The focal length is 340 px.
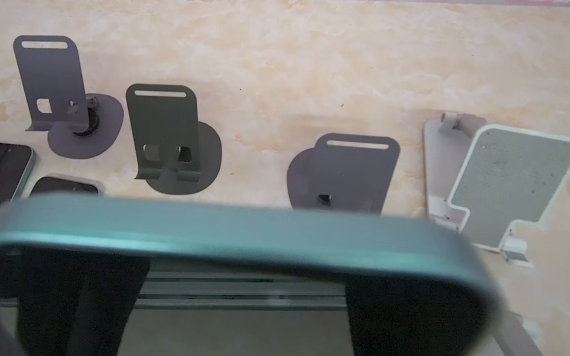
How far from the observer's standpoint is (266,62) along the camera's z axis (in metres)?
0.40

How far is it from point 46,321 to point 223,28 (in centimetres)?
42.7

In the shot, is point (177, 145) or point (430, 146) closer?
point (177, 145)

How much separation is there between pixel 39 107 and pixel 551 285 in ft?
1.54

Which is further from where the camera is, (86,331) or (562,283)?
(562,283)

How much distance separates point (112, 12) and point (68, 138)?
19.8cm

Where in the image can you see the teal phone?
(233, 237)

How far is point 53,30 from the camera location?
39.7 cm

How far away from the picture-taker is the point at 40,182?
29.7cm

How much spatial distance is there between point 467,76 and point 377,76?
9.6 centimetres

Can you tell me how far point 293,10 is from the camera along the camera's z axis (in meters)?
0.45

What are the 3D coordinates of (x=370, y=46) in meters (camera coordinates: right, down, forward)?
(0.100, -0.150, 0.426)

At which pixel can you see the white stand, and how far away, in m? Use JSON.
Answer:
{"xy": [506, 184], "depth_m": 0.292}

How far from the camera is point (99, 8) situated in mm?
421

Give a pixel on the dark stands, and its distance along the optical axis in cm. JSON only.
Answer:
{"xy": [164, 132], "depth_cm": 26.2}

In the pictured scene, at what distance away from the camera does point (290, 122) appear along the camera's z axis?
1.207ft

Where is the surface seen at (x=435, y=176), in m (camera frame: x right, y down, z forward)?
(0.135, -0.004, 0.354)

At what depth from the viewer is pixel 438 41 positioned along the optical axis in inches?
17.28

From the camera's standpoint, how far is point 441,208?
1.108ft

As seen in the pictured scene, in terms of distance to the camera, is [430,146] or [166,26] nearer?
[430,146]
